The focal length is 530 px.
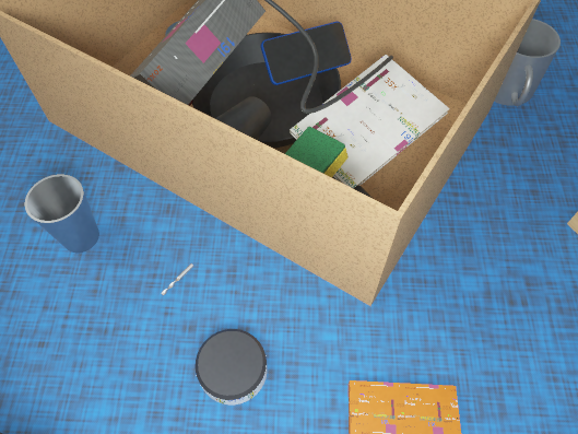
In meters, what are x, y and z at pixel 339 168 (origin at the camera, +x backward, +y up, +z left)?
(-0.708, 0.064, -0.067)

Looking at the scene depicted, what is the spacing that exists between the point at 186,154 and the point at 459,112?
1.509 feet

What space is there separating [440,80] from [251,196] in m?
0.413

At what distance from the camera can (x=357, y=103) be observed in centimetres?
74.2

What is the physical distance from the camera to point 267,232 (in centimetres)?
70.5

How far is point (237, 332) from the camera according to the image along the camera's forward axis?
0.640 metres

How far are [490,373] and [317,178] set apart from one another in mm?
334

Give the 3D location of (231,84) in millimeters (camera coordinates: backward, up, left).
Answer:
(-897, 224, 98)

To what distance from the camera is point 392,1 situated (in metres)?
0.809

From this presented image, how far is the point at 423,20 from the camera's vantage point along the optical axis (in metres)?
0.804

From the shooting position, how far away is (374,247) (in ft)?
1.889

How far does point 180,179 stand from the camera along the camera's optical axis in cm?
73.7

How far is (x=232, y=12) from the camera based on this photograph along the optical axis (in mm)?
738

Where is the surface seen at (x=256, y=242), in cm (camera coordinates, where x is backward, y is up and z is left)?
(-74.6, -3.5, 4.6)

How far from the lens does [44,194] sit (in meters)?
0.691

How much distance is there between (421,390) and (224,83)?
57.5 cm
